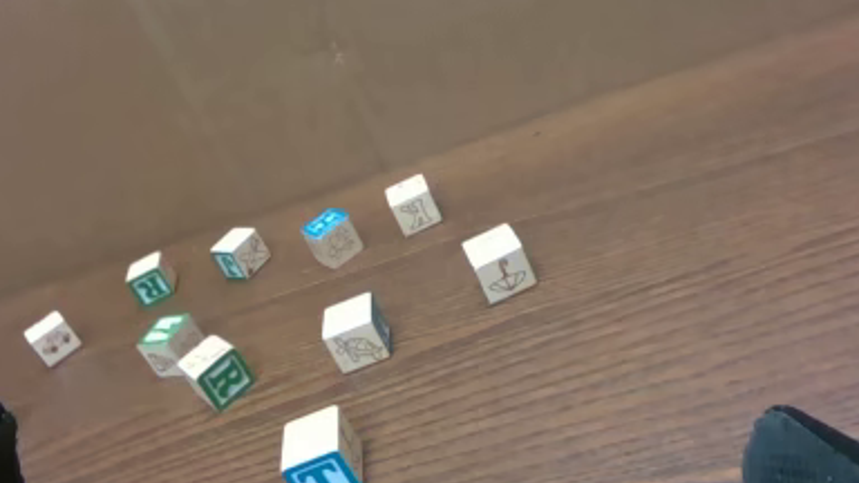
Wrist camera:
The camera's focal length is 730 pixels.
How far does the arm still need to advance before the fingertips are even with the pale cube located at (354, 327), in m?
approximately 0.264 m
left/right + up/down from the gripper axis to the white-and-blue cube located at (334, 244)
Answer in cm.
5.1 cm left, 19.3 cm down
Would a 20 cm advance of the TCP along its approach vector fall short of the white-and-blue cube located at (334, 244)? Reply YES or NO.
YES
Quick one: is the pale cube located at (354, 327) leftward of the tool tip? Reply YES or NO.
YES
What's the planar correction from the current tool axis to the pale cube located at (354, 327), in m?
0.028 m left, 0.174 m down
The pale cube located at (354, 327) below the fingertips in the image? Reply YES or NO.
NO
